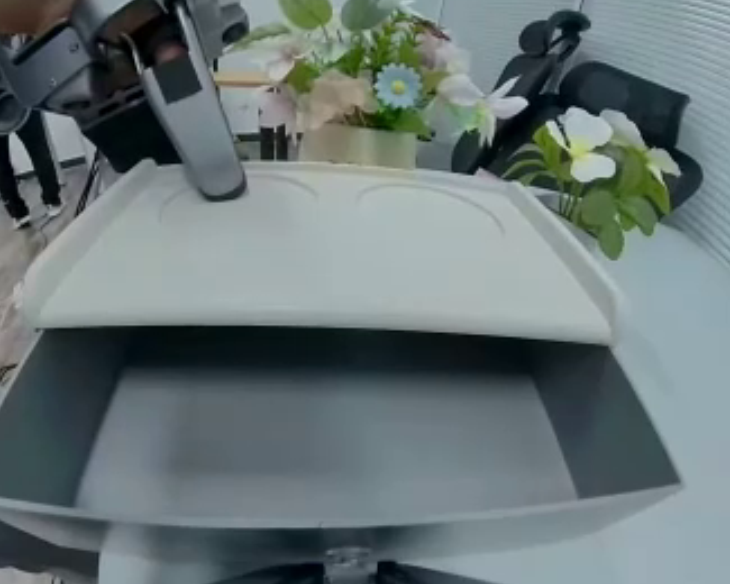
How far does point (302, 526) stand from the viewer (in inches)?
3.03

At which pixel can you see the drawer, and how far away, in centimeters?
[317,432], 14.6 centimeters

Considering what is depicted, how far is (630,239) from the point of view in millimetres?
492

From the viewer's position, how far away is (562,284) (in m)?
0.153

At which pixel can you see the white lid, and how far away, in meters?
(317,257), 0.142 meters

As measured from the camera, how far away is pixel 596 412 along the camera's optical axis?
5.36 inches

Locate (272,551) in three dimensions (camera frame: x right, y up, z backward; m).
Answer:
(-0.031, -0.083, -0.086)

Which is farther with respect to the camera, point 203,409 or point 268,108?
point 268,108

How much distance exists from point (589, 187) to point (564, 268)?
0.093 m

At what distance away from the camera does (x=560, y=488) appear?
0.135 meters

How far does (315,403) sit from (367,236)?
82 millimetres

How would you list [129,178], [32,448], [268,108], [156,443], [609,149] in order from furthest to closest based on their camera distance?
[268,108] > [609,149] > [129,178] > [156,443] > [32,448]

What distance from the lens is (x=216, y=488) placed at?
11.9cm

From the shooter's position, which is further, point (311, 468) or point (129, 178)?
point (129, 178)

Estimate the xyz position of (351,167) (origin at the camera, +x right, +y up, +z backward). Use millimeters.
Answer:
(-8, 79, -222)

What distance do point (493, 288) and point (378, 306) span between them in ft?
0.172

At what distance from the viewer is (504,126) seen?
950 millimetres

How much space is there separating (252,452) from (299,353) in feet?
0.200

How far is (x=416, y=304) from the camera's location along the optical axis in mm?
124
